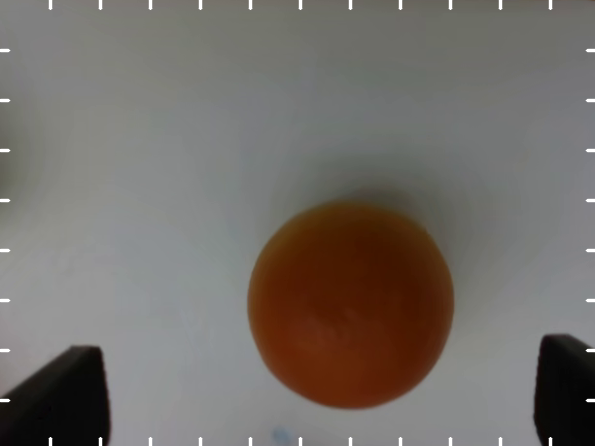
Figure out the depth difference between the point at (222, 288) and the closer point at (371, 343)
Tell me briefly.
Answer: 2.0 inches farther.
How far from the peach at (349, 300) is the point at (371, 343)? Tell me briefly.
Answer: It's about 0.6 inches.
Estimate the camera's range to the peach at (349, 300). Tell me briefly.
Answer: Roughly 7.0 inches from the viewpoint.
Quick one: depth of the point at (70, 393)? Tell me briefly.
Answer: Around 4.0 inches.
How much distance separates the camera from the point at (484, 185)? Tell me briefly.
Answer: 8.4 inches.
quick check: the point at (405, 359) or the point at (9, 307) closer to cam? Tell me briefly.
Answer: Looks like the point at (405, 359).
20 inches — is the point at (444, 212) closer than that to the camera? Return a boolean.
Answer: True
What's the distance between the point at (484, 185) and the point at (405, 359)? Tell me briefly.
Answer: roughly 2.9 inches
